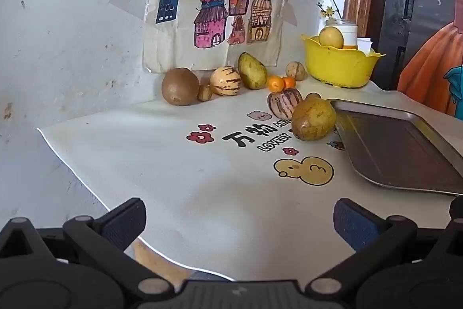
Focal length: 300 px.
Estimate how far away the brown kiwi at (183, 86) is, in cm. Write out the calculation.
Physical size ≈ 5.5 cm
Opposite edges: (161, 86), (198, 86)
Apparent size = 198 - 161 = 37 px
Distance = focal length · physical size / apparent size = 300 · 5.5 / 37 = 44.6 cm
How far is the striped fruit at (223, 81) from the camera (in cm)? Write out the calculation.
Physical size ≈ 5.1 cm
Opposite edges: (210, 81), (241, 81)
Apparent size = 241 - 210 = 31 px
Distance = focal length · physical size / apparent size = 300 · 5.1 / 31 = 49.4 cm
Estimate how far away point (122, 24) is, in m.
0.348
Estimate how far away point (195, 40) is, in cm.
46.2
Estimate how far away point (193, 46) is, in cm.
46.1
